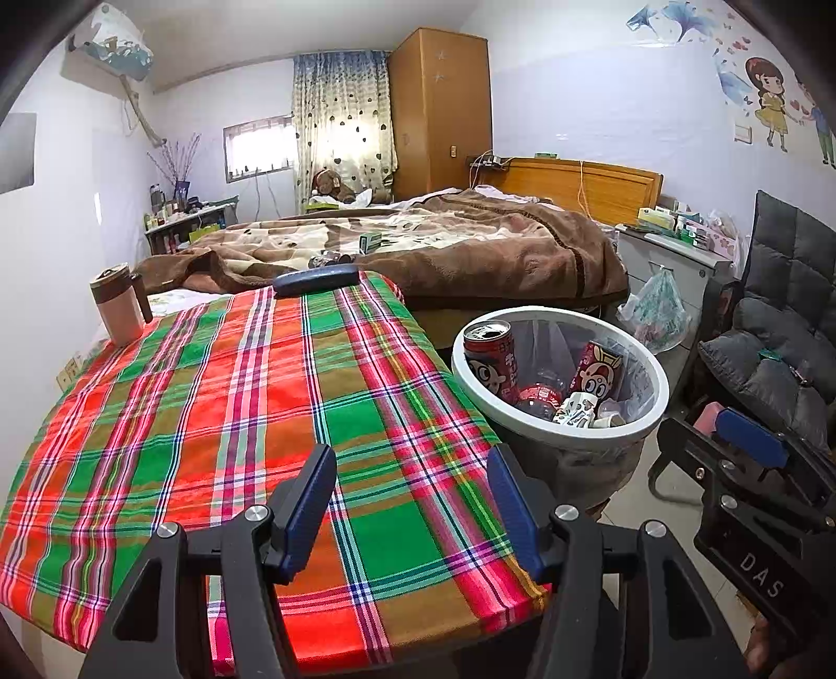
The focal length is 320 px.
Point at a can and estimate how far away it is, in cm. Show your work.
Location: (489, 342)
Edges: (470, 367), (515, 360)
Size in the image = sqrt((515 - 470)^2 + (367 - 360)^2) = 46 px
True size: about 4.4 cm
Depth = focal length * true size / size in the image = 320 * 4.4 / 46 = 30.6 cm
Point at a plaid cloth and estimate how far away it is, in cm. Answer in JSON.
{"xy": [184, 425], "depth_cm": 24.1}
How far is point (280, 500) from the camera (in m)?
0.080
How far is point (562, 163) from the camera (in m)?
1.363
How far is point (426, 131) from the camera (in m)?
1.796
